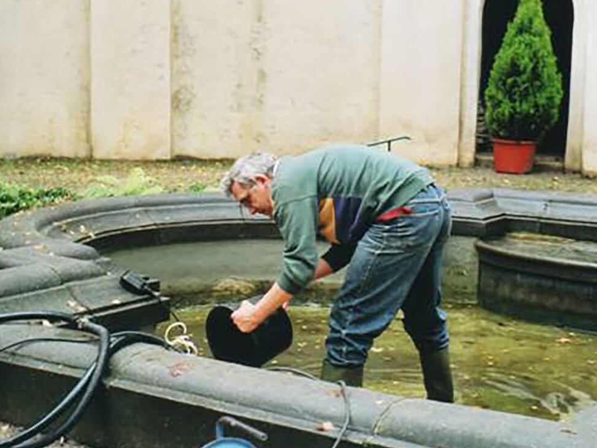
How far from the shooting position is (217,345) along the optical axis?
5.74 meters

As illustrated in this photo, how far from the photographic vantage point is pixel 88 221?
921 cm

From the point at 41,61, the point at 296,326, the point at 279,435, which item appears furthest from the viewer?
the point at 41,61

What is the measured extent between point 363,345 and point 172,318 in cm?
342

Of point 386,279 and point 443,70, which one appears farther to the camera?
point 443,70

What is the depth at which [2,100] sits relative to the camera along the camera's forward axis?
15666mm

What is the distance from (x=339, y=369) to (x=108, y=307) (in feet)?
5.37

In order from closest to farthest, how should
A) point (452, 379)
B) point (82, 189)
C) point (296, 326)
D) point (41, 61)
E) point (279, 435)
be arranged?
1. point (279, 435)
2. point (452, 379)
3. point (296, 326)
4. point (82, 189)
5. point (41, 61)

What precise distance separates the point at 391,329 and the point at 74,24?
857 cm

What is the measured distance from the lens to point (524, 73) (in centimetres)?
1437

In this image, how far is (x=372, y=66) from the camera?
51.2 feet

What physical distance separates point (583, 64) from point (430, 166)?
89.5 inches

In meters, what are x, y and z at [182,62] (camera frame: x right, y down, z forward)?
(-1.54, -2.13, 15.87)

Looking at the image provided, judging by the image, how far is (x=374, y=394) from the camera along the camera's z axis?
450cm

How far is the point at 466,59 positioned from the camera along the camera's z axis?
50.1ft

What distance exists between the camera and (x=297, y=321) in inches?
347

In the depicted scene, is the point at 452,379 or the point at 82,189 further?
the point at 82,189

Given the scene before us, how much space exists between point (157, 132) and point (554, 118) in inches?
200

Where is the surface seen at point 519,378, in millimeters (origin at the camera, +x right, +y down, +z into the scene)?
(1353, 948, 7397)

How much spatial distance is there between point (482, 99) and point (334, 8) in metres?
2.44

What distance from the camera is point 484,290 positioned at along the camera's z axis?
9.22 meters

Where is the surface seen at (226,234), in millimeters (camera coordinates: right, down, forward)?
(-576, 81, 9628)

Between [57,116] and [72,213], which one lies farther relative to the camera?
[57,116]
